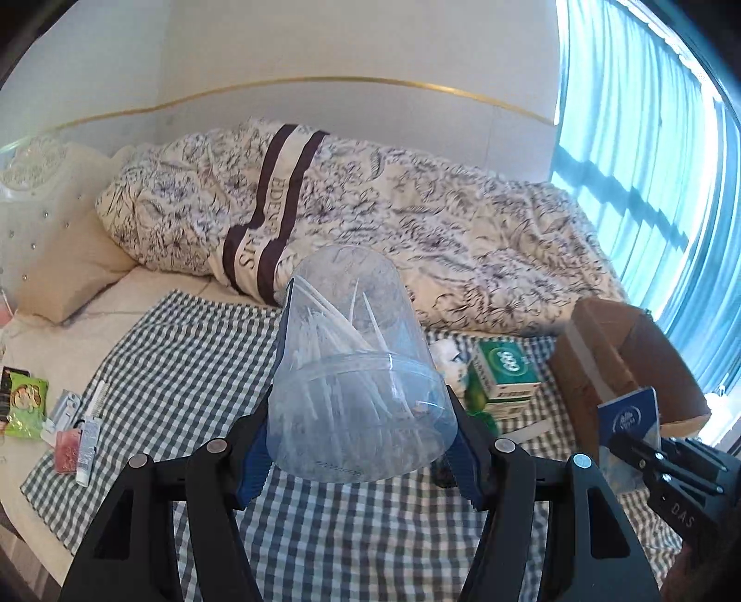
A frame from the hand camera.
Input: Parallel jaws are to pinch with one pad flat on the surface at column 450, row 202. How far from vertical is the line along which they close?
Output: 43°
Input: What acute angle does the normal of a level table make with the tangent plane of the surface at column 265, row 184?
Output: 25°
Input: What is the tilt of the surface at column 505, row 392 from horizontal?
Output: 83°
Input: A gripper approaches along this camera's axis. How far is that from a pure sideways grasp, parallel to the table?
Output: 32°
